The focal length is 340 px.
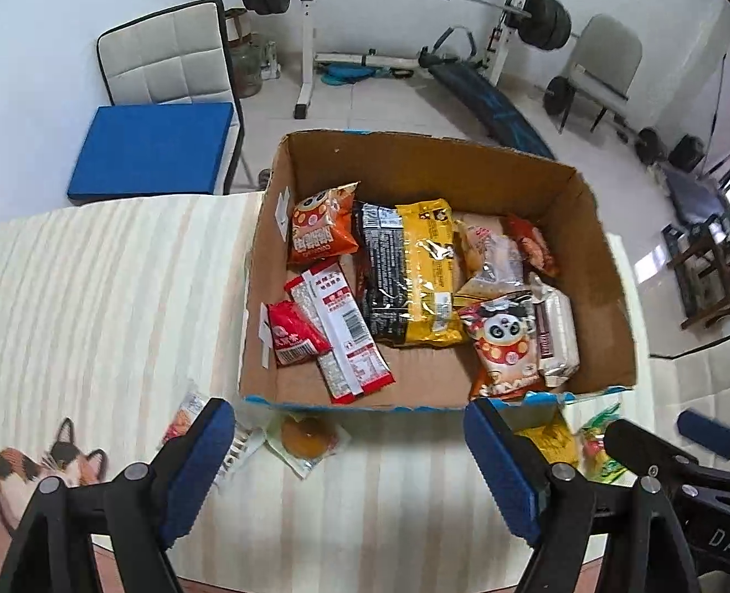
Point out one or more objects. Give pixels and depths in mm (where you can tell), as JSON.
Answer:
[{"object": "small pack", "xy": [181, 419], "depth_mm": 282}, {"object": "blue cushion", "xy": [151, 148], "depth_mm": 728}, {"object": "table", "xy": [96, 292], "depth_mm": 318}, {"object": "open cardboard box", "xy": [602, 286], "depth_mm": 267}, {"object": "clear-wrapped round cake", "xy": [307, 439]}, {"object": "yellow pack", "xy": [428, 276], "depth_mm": 305}]

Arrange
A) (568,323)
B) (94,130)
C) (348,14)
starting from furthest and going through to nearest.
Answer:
(348,14) → (94,130) → (568,323)

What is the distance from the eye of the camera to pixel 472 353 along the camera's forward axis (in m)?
0.319

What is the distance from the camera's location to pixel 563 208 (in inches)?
12.67

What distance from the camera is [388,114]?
5.261ft

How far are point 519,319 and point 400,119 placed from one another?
1.594 m

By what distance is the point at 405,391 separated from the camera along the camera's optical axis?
0.300 metres

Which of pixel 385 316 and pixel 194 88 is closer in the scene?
pixel 385 316

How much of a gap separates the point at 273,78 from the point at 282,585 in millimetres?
2254

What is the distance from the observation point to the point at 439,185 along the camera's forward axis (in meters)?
0.334

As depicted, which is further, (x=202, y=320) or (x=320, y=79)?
(x=320, y=79)

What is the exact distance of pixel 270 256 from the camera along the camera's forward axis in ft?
0.870

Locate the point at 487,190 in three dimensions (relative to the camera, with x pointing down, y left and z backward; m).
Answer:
(-0.112, -0.129, -0.334)

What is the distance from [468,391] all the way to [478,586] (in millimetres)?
231

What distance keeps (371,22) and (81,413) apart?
2.079m

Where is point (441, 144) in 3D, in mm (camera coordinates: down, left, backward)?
(-138, -71, -286)

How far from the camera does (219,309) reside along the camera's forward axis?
328mm

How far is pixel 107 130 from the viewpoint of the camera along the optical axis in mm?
706
